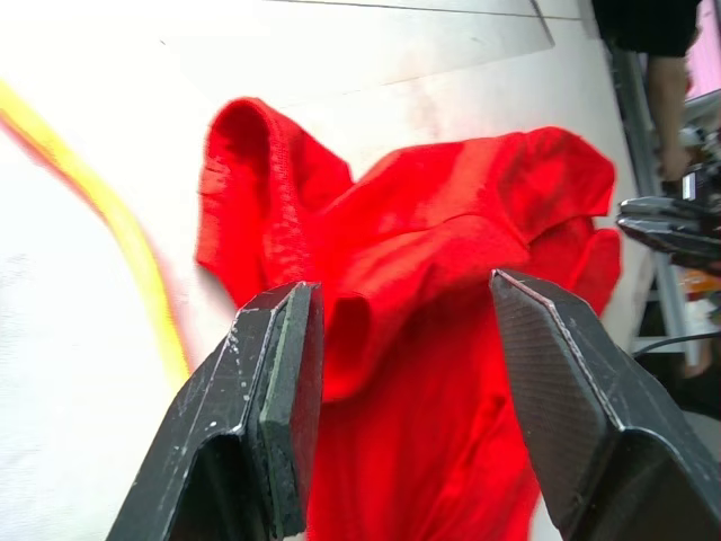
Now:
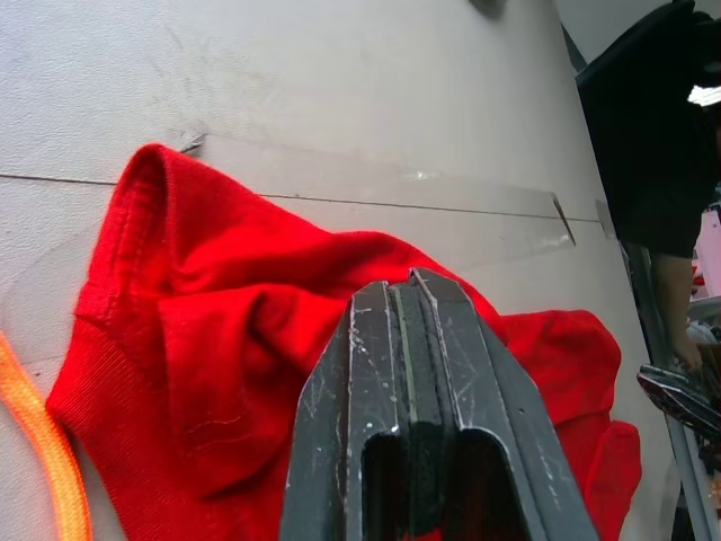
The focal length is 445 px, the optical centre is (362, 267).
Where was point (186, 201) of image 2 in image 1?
moved
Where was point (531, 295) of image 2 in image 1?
[509, 100]
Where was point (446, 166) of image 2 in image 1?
out of view
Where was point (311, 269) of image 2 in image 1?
moved
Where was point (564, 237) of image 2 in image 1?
[542, 37]
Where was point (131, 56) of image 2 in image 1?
out of view
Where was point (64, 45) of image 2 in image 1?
out of view
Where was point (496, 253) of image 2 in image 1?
[469, 55]
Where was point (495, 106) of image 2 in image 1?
out of view
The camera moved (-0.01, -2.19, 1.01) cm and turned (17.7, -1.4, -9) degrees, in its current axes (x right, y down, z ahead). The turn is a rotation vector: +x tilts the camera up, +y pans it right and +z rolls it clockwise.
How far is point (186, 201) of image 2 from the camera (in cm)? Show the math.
Same point in image 1: it moved, so can't triangulate
Estimated depth: about 11.1 cm
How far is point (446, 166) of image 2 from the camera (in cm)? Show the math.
Same point in image 1: out of view, so can't triangulate
Estimated depth: about 28.0 cm
